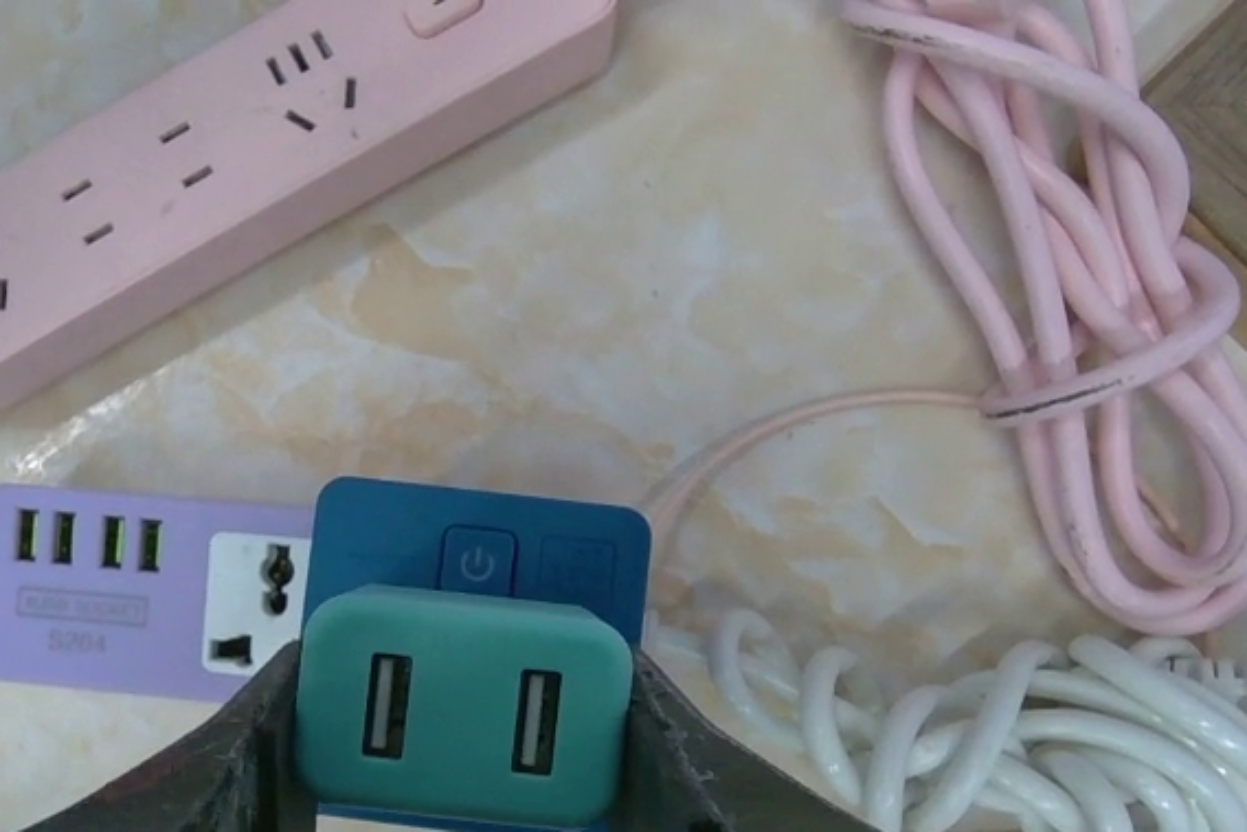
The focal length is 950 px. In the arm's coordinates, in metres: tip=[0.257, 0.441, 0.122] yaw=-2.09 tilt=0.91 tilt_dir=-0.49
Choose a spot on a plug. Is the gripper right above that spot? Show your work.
Plug: pixel (464, 659)
Spot straight below the gripper: (469, 664)
Offset right in the picture ≈ 0.002 m
Offset up in the picture ≈ 0.003 m
Picture right, in the arm's axes = (cos(yaw), sin(yaw)) = (cos(-2.09), sin(-2.09)) = (-0.496, -0.868)
Picture up, in the arm's axes = (-sin(yaw), cos(yaw)) = (0.868, -0.496)
Move = offset right * picture right + offset up * picture up = 0.002 * (-0.496, -0.868) + 0.003 * (0.868, -0.496) = (0.002, -0.003) m
Goal = tip + move = (0.257, 0.441) + (0.002, -0.003) = (0.259, 0.438) m
Length of the move = sqrt(0.002^2 + (-0.003)^2) = 0.004 m
Lined up (within 0.02 m)? 0.004 < 0.02, so yes
